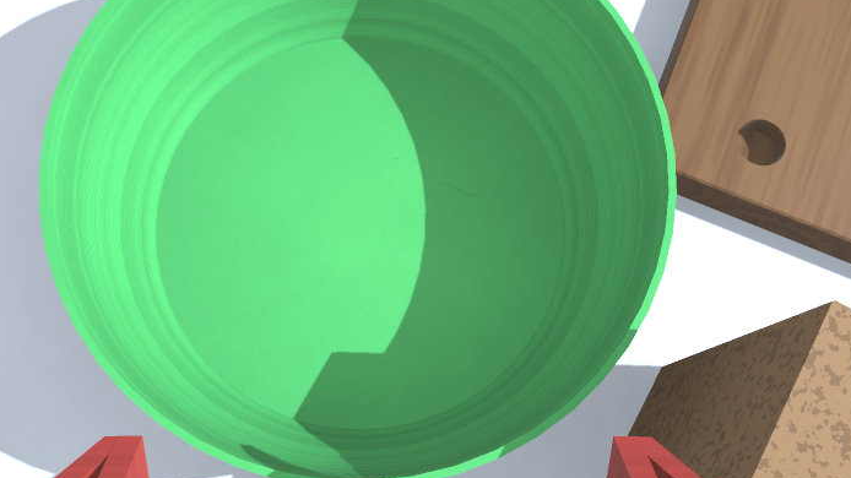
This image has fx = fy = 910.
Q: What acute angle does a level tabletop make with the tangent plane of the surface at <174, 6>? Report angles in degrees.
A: 78
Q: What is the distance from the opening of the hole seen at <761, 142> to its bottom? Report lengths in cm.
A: 0.6
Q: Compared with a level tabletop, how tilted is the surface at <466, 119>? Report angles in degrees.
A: 0
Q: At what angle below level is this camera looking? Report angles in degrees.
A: 75
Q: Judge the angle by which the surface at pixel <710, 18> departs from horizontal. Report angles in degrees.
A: 0
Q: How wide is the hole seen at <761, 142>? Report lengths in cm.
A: 1.1
